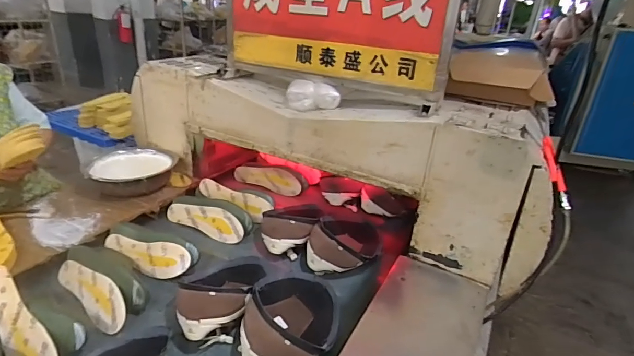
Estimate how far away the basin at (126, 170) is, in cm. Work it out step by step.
Edges: (87, 174), (177, 162)
Real span ≈ 29.9 cm
Span in the image = √((177 - 87)² + (174 - 162)²) = 91 px
Focal length ≈ 390 px
Depth = focal length · real span / span in the image = 390 · 29.9 / 91 = 128.1 cm
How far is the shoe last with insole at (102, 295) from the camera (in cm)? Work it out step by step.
Edges: (78, 245), (136, 314)
Real span ≈ 21.0 cm
Span in the image = √((136 - 78)² + (314 - 245)²) = 90 px
Depth = focal length · real span / span in the image = 390 · 21.0 / 90 = 91.0 cm
